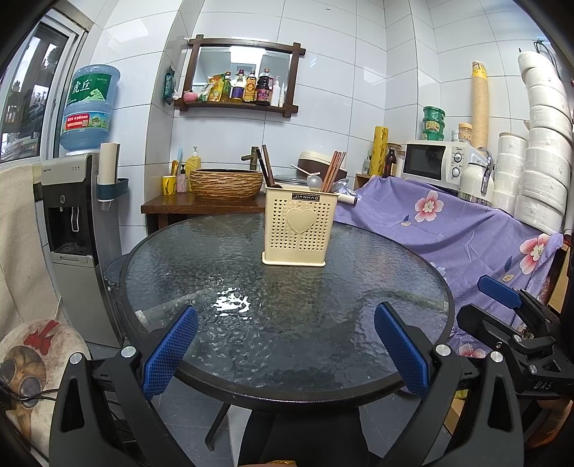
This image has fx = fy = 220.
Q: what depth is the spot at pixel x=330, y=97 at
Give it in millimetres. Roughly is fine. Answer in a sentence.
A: It's about 1306 millimetres away.
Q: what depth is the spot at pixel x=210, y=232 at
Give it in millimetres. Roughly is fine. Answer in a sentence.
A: It's about 609 millimetres away.
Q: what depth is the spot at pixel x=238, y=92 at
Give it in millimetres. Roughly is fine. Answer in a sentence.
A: It's about 1100 millimetres away.
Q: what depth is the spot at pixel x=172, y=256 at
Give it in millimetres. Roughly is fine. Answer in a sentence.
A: It's about 430 millimetres away.
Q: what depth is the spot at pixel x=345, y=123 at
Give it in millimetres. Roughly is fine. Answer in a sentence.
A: It's about 1392 millimetres away.
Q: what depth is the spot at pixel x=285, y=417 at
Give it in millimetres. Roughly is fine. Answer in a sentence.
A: It's about 228 millimetres away.
